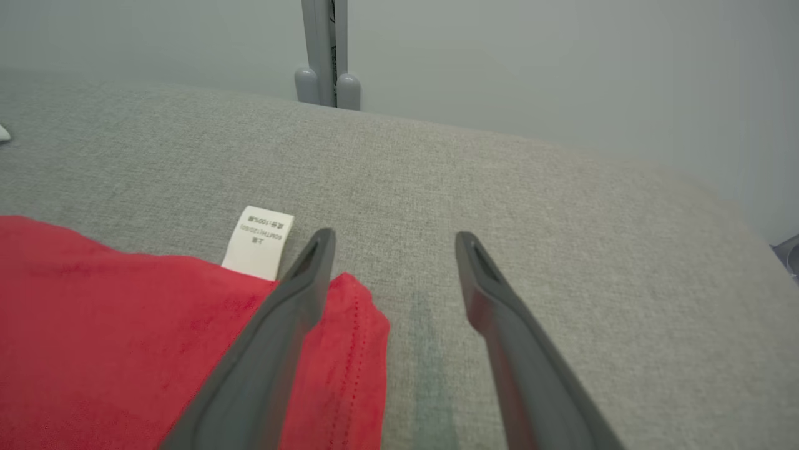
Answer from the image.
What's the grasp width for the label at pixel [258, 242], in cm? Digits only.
2.4
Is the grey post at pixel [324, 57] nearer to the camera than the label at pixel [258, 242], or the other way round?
label
